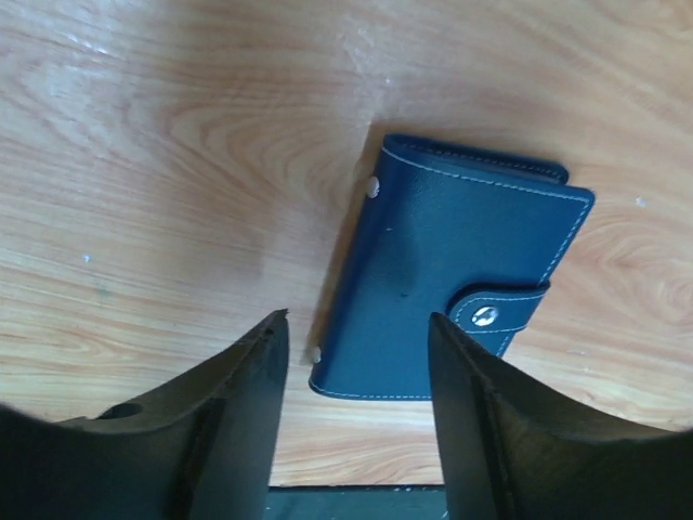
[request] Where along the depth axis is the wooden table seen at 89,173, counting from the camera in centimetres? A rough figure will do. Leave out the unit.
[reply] 13
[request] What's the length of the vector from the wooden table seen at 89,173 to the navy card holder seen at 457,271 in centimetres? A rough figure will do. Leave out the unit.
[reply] 12
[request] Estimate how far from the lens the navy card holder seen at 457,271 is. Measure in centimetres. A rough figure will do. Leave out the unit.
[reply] 16
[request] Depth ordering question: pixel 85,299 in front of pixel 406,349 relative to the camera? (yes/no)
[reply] yes
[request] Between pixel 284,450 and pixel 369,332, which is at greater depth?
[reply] pixel 284,450
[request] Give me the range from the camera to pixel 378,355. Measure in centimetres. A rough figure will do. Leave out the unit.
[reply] 18
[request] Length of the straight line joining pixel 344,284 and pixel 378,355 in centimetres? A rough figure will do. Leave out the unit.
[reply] 3
